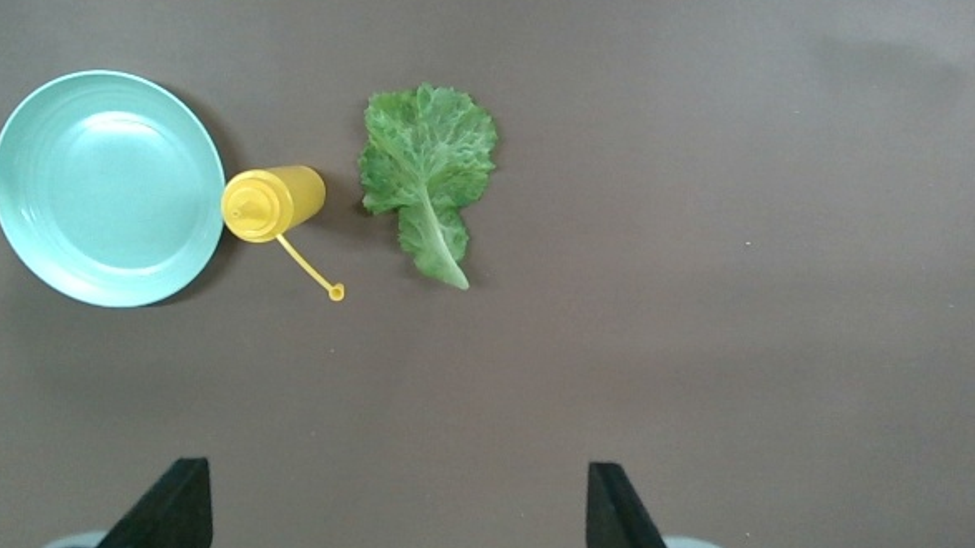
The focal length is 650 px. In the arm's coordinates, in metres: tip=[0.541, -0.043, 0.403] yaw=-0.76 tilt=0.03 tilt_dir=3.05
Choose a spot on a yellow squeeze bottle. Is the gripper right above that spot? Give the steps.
Yellow squeeze bottle: pixel (264, 200)
Spot straight below the gripper: (440, 256)
Gap right in the picture ≈ -0.108 m
Gap up in the picture ≈ 0.055 m
Picture right, in the arm's axes = (cos(yaw), sin(yaw)) = (cos(-0.76), sin(-0.76)) = (0.725, -0.689)
Picture up, in the arm's axes = (-sin(yaw), cos(yaw)) = (0.689, 0.725)
Move = gap right * picture right + gap up * picture up = -0.108 * (0.725, -0.689) + 0.055 * (0.689, 0.725) = (-0.040, 0.114) m
Target = tip + move = (0.541, -0.043) + (-0.040, 0.114) = (0.501, 0.071) m
Distance to move = sqrt((-0.040)^2 + 0.114^2) = 0.121 m
Lined up (within 0.02 m)? 0.121 >= 0.02, so no
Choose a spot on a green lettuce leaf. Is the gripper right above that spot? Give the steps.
Green lettuce leaf: pixel (427, 165)
Spot straight below the gripper: (440, 256)
Gap right in the picture ≈ -0.009 m
Gap up in the picture ≈ 0.074 m
Picture right, in the arm's axes = (cos(yaw), sin(yaw)) = (cos(-0.76), sin(-0.76)) = (0.725, -0.689)
Picture up, in the arm's axes = (-sin(yaw), cos(yaw)) = (0.689, 0.725)
Move = gap right * picture right + gap up * picture up = -0.009 * (0.725, -0.689) + 0.074 * (0.689, 0.725) = (0.044, 0.060) m
Target = tip + move = (0.541, -0.043) + (0.044, 0.060) = (0.585, 0.017) m
Distance to move = sqrt(0.044^2 + 0.060^2) = 0.074 m
Lined up (within 0.02 m)? 0.074 >= 0.02, so no
